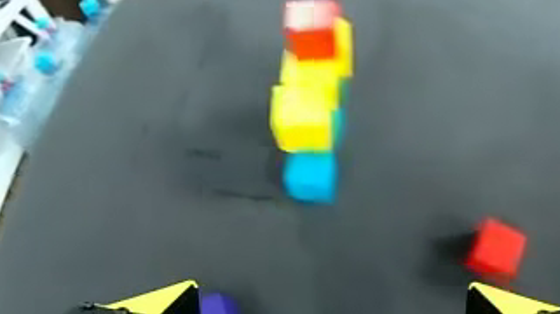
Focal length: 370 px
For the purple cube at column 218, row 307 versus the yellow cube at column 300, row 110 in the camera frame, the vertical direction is down.
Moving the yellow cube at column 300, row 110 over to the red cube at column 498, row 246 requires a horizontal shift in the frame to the right.
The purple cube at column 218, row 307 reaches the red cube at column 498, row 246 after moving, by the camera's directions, 186 mm to the right, 40 mm up and 3 mm forward.
